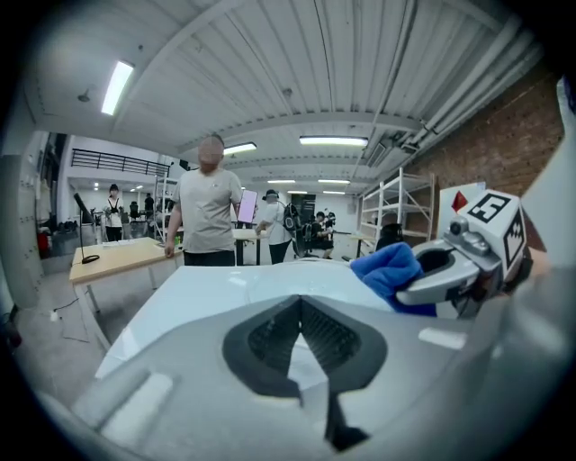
From the camera's viewpoint, is point (393,169) closer in than point (274,200)?
no
How far off is point (247,127) from whoever took this picture (m)?
2.16
camera to point (217,194) distance pls
[m]
0.78
how far away is point (409,305) from the camera in this shot
[m]
0.10
Camera distance of point (370,167) (m)?
3.09
Q: distance between point (393,169) and point (341,201) (m)?
2.34
Give me the depth of point (341,201). [m]
5.10
